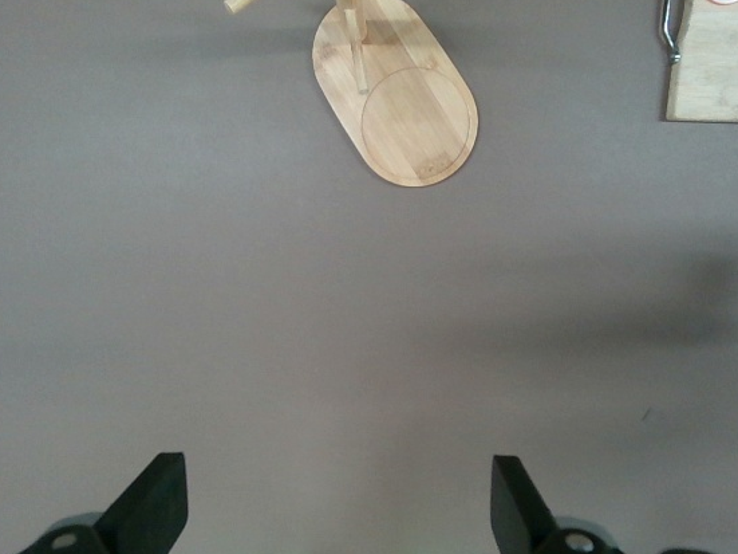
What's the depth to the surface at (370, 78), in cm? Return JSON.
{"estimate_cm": 57.0}
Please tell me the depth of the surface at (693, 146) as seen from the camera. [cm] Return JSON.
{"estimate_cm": 58.5}
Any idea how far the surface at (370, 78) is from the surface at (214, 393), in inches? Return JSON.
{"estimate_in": 16.4}
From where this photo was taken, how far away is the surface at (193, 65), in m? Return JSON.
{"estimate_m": 0.581}
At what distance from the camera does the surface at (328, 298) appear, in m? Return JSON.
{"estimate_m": 0.622}
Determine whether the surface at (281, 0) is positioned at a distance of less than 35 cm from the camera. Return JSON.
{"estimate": false}
